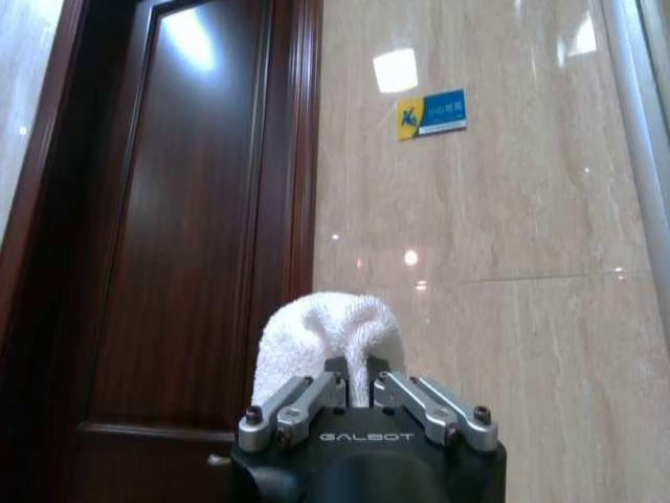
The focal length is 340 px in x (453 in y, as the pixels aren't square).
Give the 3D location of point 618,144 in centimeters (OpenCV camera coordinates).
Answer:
(43.5, -13.3, 52.2)

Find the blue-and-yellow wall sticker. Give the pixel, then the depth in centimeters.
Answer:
(431,114), 62.3 centimeters

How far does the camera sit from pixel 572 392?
1.527ft

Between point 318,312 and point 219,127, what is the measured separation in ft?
2.608

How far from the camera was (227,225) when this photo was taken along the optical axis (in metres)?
0.818

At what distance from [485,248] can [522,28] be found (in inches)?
12.78

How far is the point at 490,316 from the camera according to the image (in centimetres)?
51.8

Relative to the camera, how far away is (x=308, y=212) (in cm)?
63.1

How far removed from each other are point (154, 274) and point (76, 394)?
290 mm

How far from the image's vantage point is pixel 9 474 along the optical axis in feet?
2.557

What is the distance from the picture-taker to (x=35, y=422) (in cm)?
82.4

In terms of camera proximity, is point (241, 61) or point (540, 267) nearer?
point (540, 267)

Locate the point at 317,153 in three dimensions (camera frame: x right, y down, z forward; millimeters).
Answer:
(-42, -155, 670)

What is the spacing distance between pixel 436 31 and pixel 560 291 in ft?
1.403

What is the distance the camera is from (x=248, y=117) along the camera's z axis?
0.875 meters

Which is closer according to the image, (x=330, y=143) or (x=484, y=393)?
(x=484, y=393)

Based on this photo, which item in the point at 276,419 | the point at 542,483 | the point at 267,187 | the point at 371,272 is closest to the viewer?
the point at 276,419

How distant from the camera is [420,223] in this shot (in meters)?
0.583
